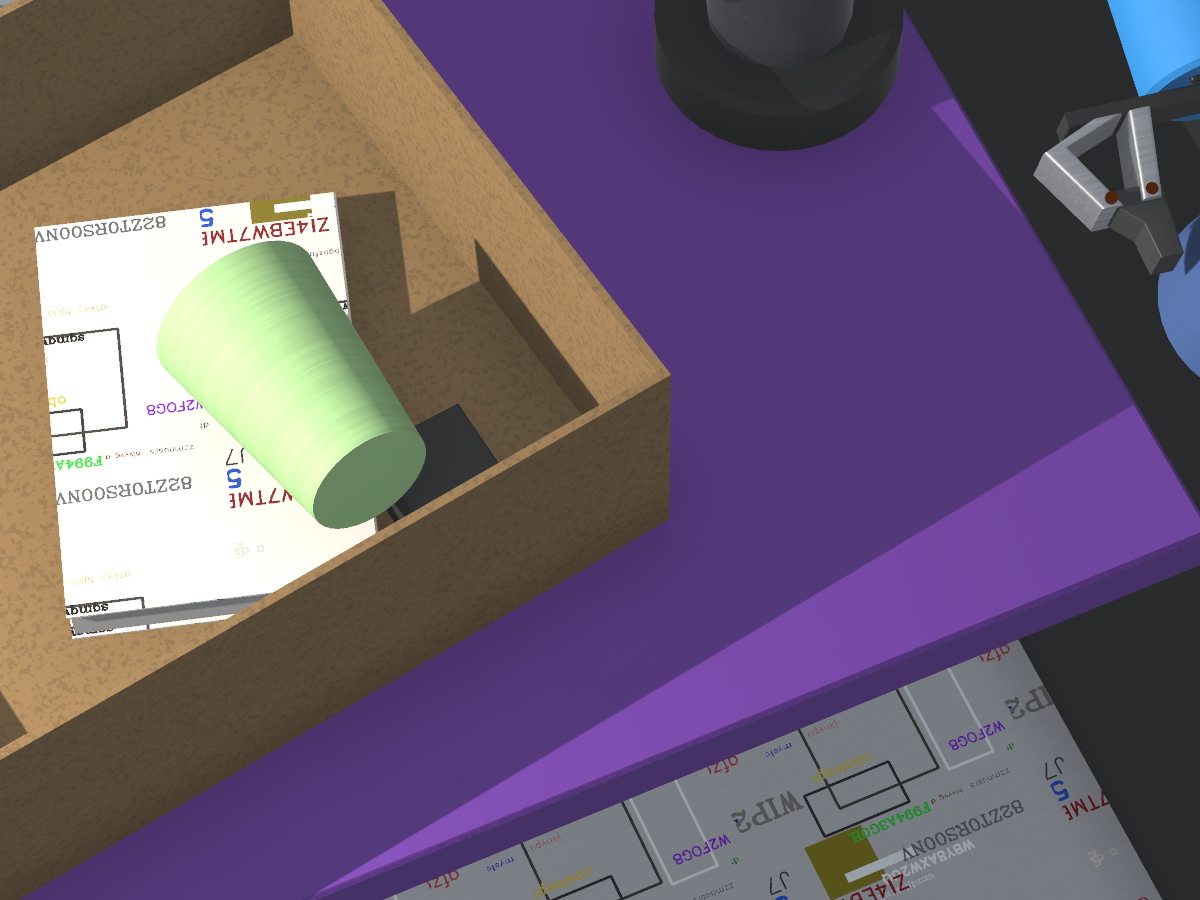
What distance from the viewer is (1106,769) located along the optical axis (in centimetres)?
239.2

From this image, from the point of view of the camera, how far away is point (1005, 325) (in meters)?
1.77

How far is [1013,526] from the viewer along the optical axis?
171.8cm

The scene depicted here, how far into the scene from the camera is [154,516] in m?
1.70

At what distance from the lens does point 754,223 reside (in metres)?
1.79

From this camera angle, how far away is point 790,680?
1684 millimetres

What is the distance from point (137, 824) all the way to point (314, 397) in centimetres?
18.6

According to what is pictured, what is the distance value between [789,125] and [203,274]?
0.922 feet

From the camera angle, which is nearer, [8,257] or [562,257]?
[562,257]

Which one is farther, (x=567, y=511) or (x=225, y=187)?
(x=225, y=187)

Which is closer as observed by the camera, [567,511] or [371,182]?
[567,511]

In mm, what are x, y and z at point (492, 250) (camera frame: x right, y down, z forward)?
(-45, -84, 1734)

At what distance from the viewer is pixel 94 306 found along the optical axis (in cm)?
174.8

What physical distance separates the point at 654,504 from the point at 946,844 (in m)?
0.75

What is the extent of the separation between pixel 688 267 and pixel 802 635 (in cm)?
18.4

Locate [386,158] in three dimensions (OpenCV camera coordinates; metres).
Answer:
(-0.094, -0.128, 1.807)

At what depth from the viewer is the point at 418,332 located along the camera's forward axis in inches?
69.42
